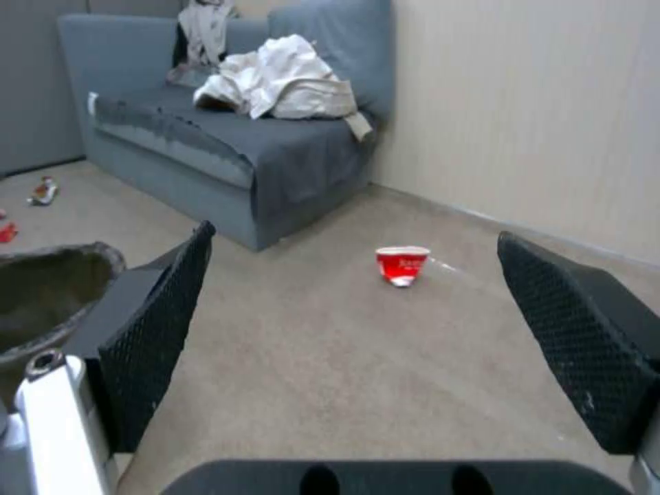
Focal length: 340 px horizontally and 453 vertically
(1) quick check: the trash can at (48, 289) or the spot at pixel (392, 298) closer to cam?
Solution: Going with the trash can at (48, 289).
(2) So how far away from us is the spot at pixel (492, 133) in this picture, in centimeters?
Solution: I'd estimate 130.6cm.
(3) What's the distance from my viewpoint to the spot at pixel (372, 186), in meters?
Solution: It's roughly 1.645m from the lens.
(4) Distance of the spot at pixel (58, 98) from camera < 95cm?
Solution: no
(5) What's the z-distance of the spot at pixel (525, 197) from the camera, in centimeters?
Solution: 129.9cm or so.
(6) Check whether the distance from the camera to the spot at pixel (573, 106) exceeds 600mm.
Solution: yes
